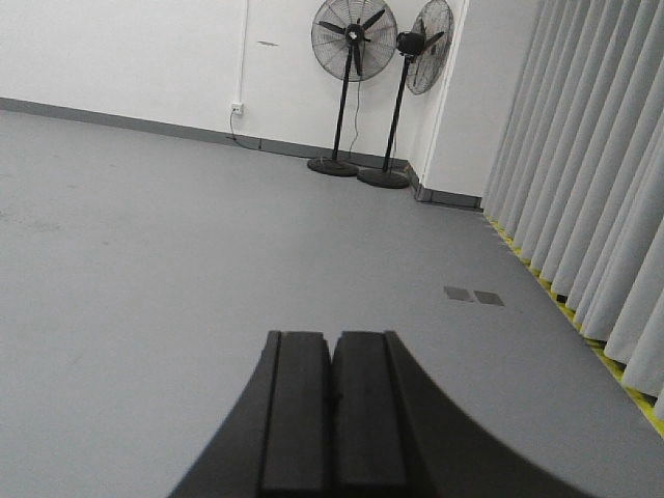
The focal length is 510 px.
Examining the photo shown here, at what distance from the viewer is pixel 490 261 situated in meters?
2.59

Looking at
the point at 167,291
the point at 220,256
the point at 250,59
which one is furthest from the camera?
the point at 250,59

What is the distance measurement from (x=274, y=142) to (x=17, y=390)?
114.68 inches

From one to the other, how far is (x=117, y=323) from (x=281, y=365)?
1708 millimetres

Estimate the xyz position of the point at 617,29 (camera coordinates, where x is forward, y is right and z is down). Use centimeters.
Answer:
(208.5, 114.2, -81.1)

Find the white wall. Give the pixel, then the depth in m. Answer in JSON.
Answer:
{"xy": [126, 53], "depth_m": 3.808}

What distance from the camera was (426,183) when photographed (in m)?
3.33

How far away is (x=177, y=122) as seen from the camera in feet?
13.06

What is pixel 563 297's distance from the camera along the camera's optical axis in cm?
228.2

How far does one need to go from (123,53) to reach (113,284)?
2.56 m

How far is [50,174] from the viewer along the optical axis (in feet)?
9.28

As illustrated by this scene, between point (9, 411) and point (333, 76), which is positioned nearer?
point (9, 411)

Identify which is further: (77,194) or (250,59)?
(250,59)

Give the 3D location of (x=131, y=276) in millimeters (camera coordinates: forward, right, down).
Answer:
(1941, -756, 169)

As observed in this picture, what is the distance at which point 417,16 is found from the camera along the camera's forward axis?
3.62m

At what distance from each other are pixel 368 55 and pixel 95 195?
6.889 ft

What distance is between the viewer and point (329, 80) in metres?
3.82

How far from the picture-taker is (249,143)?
4014 millimetres
